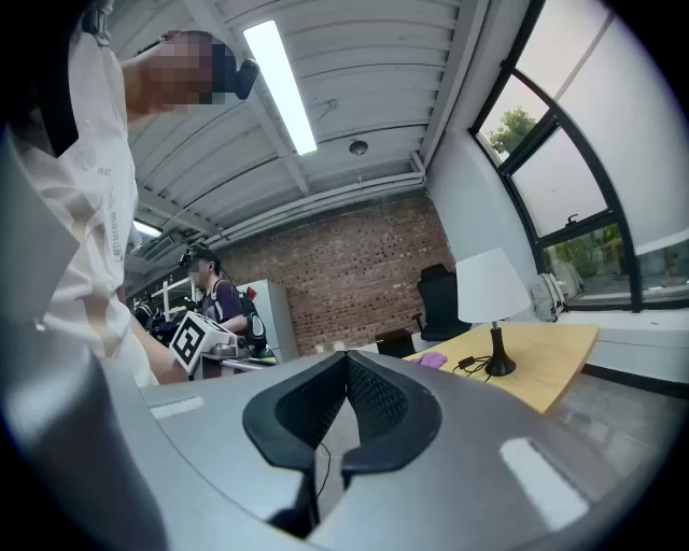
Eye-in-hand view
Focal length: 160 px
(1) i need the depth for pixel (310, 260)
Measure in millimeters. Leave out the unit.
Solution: 2489
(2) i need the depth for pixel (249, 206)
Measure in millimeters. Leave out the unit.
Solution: 2406
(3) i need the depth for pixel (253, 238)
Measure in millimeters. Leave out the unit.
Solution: 2666
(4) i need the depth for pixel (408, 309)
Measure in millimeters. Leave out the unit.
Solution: 2244
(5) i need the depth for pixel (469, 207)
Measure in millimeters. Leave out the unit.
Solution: 1617
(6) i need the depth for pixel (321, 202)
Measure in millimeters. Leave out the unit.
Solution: 2273
